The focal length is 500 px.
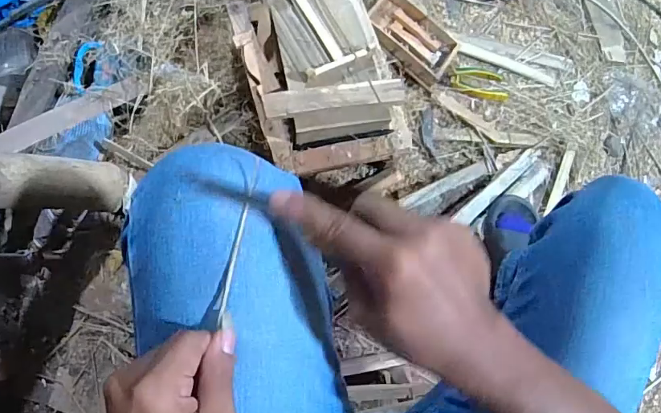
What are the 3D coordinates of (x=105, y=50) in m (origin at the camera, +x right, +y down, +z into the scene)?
(-0.355, -0.272, 0.736)

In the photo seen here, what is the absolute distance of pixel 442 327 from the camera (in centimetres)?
28.2

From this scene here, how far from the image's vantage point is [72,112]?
69.2cm

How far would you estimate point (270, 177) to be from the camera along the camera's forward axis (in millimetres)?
340

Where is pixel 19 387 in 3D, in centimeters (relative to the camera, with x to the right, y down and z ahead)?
(-58.3, 34.0, 76.1)

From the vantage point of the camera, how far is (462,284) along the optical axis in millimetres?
293

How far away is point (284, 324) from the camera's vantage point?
328mm

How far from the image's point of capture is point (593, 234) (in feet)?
1.158

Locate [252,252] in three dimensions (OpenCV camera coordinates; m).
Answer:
(-0.050, 0.029, 0.312)

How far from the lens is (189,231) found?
1.012ft

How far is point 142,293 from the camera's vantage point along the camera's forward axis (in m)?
0.327

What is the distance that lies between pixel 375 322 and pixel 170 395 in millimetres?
127

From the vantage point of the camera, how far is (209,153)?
1.121 feet
